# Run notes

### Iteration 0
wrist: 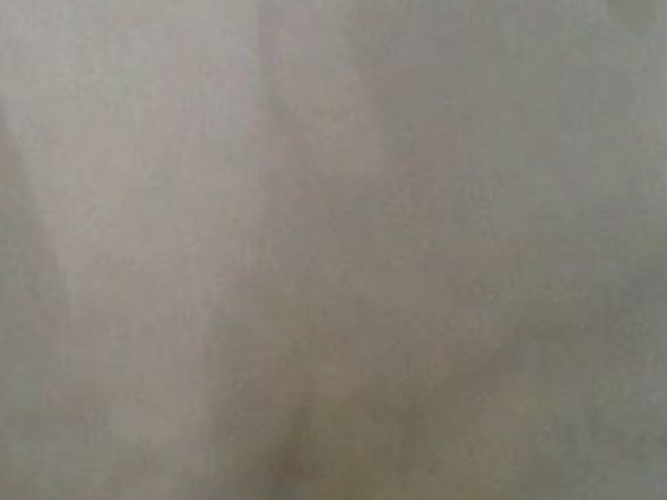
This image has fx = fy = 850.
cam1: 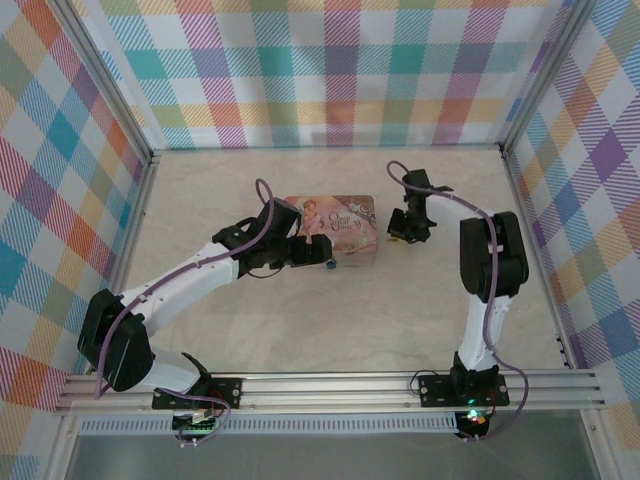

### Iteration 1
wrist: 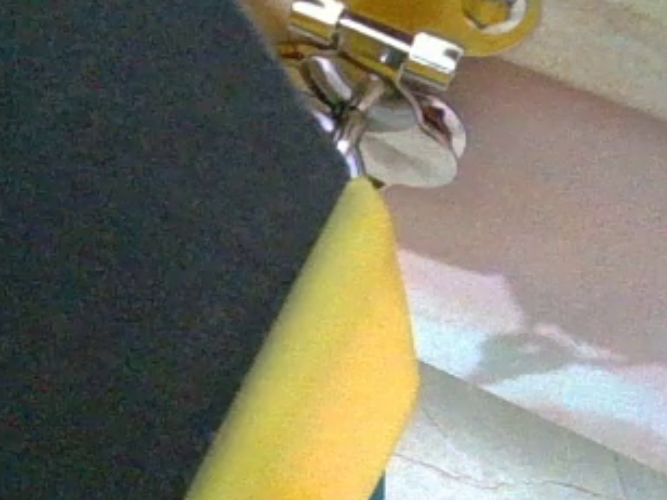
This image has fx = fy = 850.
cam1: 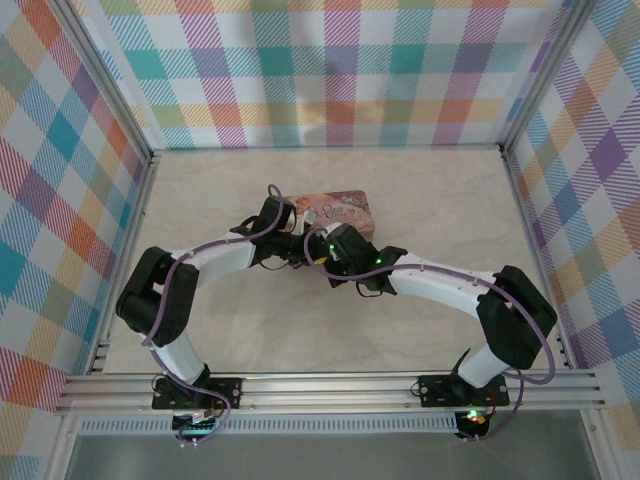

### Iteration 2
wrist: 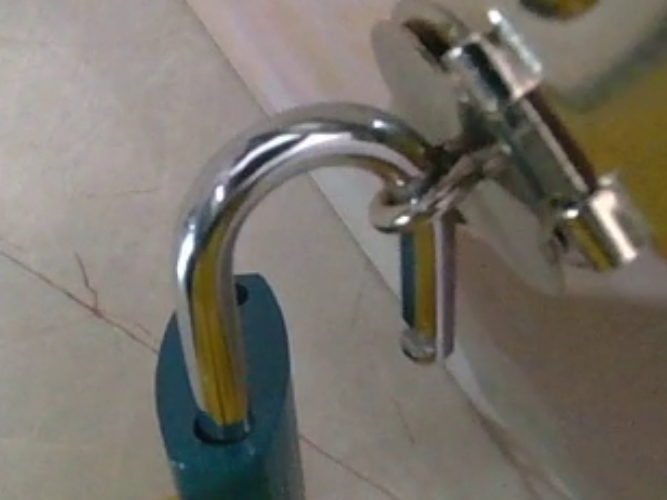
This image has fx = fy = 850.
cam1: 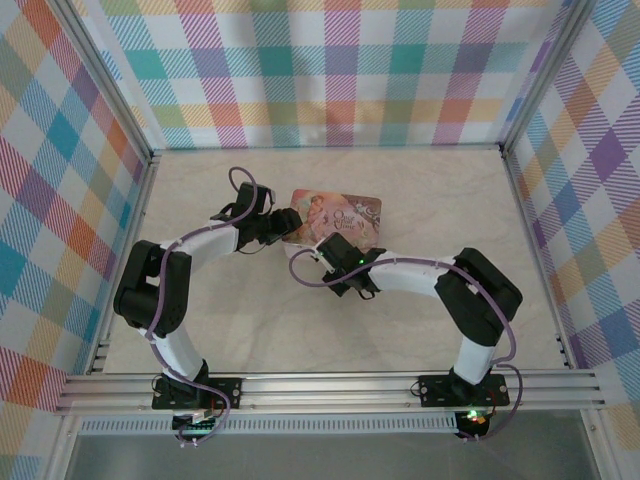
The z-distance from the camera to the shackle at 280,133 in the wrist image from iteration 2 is 2.3 inches.
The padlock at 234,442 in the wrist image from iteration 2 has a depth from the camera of 2.7 inches.
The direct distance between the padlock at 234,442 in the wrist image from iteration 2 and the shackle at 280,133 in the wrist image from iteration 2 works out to 1.0 inches.
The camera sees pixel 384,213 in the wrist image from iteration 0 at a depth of 3.4 inches.
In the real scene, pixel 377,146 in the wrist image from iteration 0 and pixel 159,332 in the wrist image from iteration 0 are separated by 1.3 inches, point to point.
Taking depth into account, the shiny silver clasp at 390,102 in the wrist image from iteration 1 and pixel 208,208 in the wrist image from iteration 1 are 2.0 inches apart.
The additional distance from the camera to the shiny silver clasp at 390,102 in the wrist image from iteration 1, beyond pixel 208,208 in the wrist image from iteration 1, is 1.8 inches.
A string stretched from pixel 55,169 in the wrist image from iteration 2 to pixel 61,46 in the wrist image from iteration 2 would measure 0.6 inches.
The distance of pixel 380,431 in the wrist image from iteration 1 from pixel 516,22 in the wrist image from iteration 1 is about 1.5 inches.
